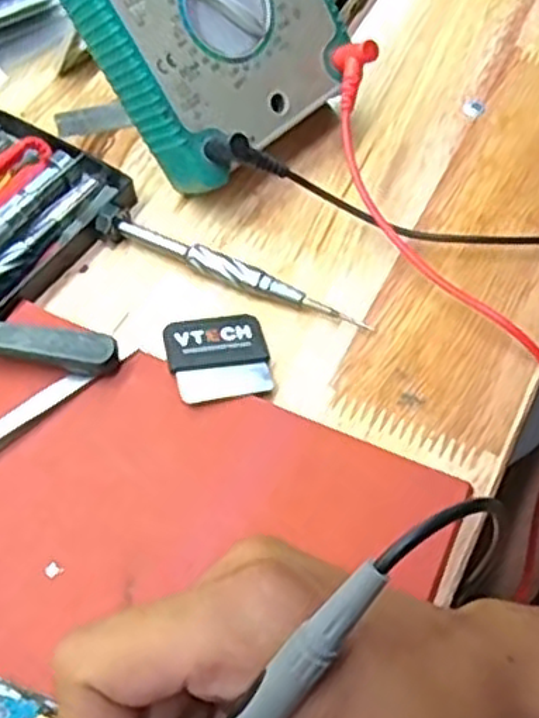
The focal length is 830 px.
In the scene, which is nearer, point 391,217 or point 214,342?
point 214,342

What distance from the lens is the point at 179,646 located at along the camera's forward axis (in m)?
0.185

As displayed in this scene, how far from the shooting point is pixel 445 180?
39.0 cm

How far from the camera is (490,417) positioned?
12.45 inches

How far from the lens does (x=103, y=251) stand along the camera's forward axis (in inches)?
14.55

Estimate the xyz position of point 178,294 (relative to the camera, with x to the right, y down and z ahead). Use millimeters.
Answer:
(-39, -27, 351)

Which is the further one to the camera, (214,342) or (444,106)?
(444,106)

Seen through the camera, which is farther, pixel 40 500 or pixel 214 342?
pixel 214 342

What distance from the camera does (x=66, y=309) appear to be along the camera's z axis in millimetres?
353

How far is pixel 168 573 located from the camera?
279mm

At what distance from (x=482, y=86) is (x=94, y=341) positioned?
0.240 metres

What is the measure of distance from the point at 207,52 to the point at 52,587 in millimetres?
222

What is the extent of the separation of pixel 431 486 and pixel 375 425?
0.116ft

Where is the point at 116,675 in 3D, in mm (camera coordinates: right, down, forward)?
(-34, 70, 186)

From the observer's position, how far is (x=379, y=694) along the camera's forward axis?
0.623 ft

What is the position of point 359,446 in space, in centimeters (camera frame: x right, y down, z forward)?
(3.3, 3.2, 30.3)

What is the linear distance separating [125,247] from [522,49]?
0.234 m

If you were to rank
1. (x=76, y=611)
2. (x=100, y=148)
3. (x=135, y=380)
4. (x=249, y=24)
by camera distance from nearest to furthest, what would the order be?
(x=76, y=611)
(x=135, y=380)
(x=249, y=24)
(x=100, y=148)

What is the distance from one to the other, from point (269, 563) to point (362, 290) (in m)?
0.178

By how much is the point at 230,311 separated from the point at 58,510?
10.6cm

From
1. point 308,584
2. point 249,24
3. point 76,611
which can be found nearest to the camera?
point 308,584

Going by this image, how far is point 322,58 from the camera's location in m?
0.381

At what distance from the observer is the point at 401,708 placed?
190 millimetres
